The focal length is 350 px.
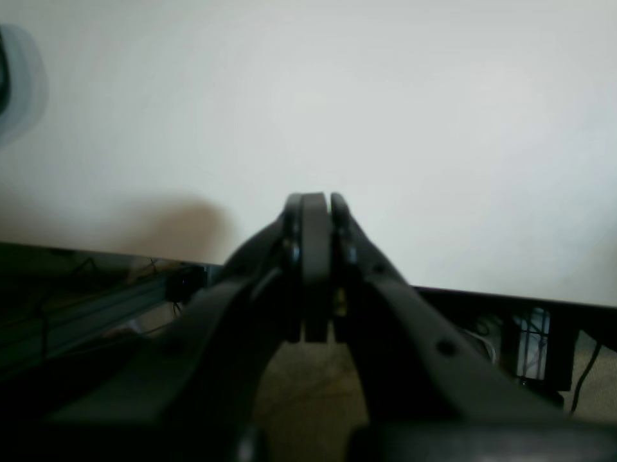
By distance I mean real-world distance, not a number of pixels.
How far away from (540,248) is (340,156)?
0.324 feet

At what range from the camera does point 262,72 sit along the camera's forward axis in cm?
17.3

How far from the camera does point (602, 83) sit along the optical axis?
5.75 inches

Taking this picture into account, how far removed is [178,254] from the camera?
0.611ft

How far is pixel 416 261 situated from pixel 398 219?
0.022 meters

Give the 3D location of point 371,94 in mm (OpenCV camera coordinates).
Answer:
(29, -64, 164)

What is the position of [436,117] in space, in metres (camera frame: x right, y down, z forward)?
(0.058, -0.052, 0.159)

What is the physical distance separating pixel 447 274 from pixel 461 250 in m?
0.013

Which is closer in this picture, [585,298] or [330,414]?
[585,298]

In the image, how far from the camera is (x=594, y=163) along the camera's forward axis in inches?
5.82

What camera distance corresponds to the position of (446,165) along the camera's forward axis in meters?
0.159

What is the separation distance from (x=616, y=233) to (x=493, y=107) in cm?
7.6

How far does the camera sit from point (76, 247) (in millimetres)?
195

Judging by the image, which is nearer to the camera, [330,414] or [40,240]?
[40,240]

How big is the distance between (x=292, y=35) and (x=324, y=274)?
0.130 m

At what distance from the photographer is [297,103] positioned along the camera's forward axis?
0.171 m

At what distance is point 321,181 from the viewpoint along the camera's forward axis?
170mm

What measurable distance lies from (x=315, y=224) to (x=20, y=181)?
19.1 cm

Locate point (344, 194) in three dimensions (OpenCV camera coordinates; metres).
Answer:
(0.017, -0.018, 0.169)

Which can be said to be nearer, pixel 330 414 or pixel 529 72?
pixel 529 72

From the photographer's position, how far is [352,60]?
0.164 meters
